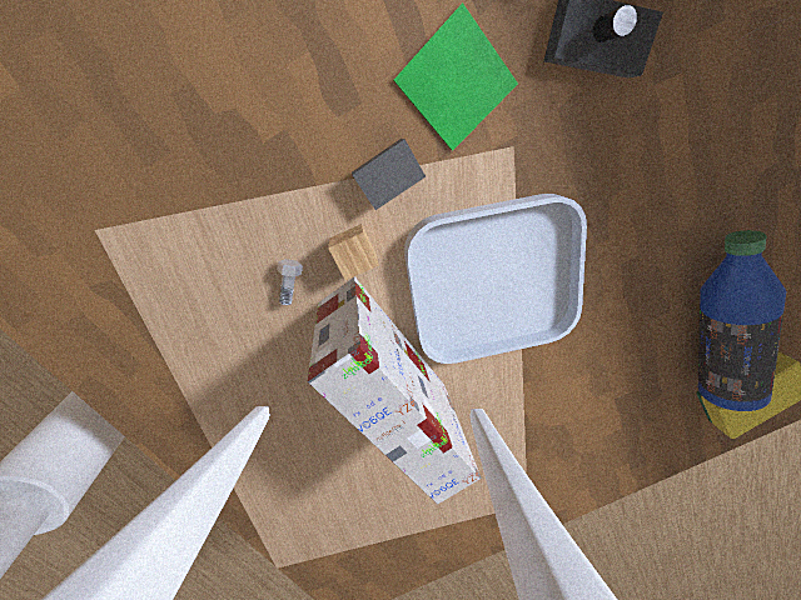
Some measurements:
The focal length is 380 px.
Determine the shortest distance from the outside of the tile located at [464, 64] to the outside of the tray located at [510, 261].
53 millimeters.
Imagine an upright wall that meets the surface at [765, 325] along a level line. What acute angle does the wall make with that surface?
81°.
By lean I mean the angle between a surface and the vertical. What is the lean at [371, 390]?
90°.
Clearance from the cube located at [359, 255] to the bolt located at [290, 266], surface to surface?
32 millimeters.
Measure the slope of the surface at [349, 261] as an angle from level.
0°.
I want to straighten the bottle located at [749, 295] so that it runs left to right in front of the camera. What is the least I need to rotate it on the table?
71°.
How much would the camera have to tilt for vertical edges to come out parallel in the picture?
64°.
